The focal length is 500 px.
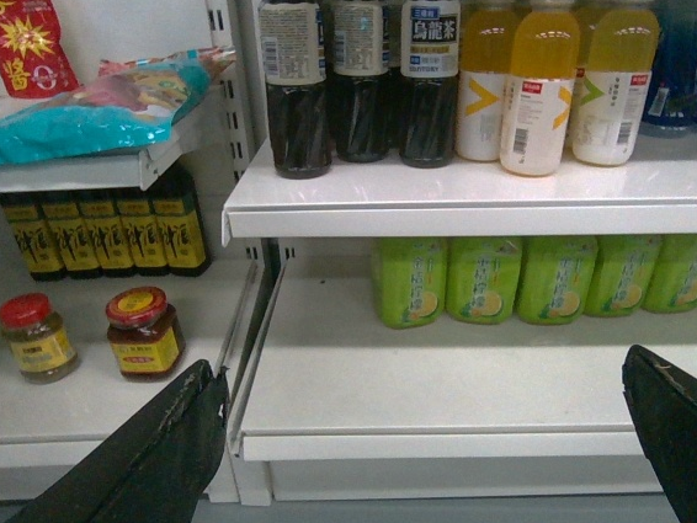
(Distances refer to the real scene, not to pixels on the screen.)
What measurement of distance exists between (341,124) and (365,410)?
1.120 ft

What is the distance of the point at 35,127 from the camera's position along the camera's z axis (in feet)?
1.430

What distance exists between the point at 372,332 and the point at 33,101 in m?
0.564

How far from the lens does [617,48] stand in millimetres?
488

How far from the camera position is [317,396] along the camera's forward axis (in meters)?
0.630

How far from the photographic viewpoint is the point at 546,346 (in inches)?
26.60

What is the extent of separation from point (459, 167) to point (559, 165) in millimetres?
114

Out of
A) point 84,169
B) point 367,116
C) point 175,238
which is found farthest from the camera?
point 175,238

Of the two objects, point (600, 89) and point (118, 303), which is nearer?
point (600, 89)

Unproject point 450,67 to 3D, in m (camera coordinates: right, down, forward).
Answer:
(0.105, -0.203, 0.511)

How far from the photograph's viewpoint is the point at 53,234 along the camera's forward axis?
0.818 m

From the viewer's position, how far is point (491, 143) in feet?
1.816

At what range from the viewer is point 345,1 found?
50.7 centimetres

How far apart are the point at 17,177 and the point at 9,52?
0.340m

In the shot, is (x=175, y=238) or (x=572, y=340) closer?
(x=572, y=340)

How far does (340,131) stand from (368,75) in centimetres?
7.1

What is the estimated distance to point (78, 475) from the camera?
7.2cm

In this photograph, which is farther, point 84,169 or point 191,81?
point 191,81

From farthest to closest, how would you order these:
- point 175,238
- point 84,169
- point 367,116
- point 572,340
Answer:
1. point 175,238
2. point 572,340
3. point 367,116
4. point 84,169

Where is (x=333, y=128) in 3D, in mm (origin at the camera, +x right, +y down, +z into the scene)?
(-18, -156, 583)

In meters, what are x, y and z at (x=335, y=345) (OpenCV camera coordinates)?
(-0.018, 0.118, 0.707)

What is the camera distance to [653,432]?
88 millimetres

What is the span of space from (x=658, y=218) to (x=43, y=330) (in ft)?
2.330
